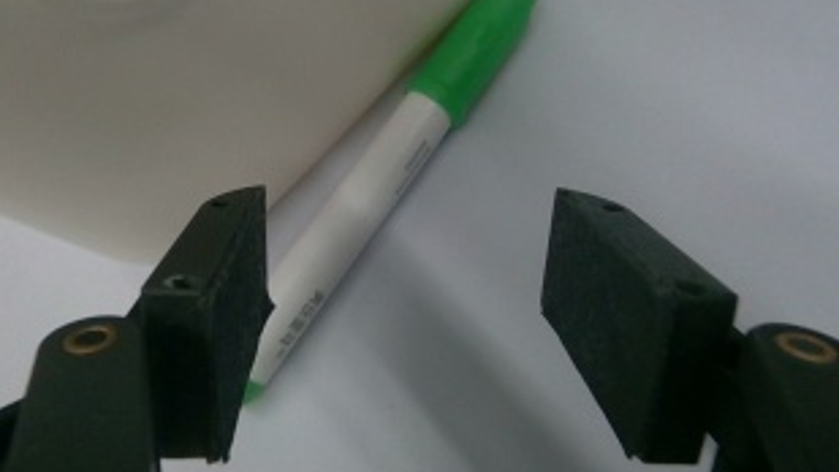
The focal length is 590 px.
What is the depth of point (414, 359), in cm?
14.0
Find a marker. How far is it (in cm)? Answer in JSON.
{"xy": [452, 80], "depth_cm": 15.1}
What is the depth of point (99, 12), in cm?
8.2
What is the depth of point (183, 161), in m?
0.12
